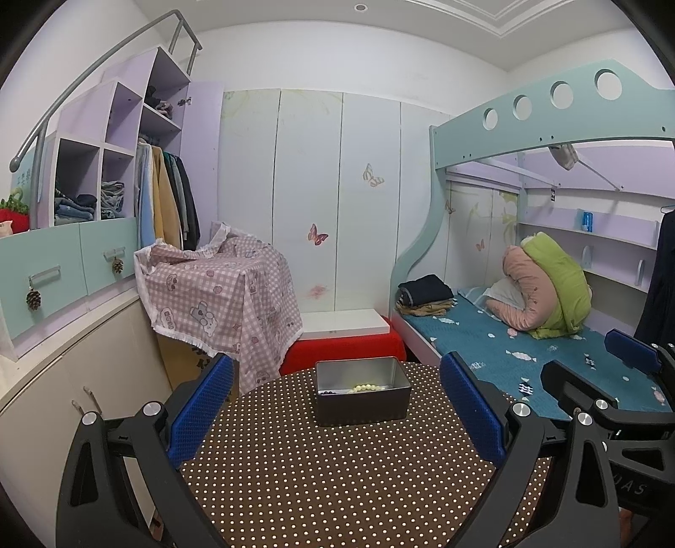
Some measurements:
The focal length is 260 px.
[request] Give a pixel on the round brown polka-dot table, and its distance along the optical axis in metres.
[reply] (338, 485), 0.25m
[request] Any bunk bed in view?
[reply] yes
[request] Find the pink checked cloth. Give the pixel, then the depth in metres.
[reply] (220, 295), 0.82m
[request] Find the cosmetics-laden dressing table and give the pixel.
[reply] no cosmetics-laden dressing table in view
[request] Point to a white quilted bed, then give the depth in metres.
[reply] not in view
[request] Which sits in front relative to the camera, the spot at (436, 267) or the spot at (155, 353)?
[reply] spot at (155, 353)
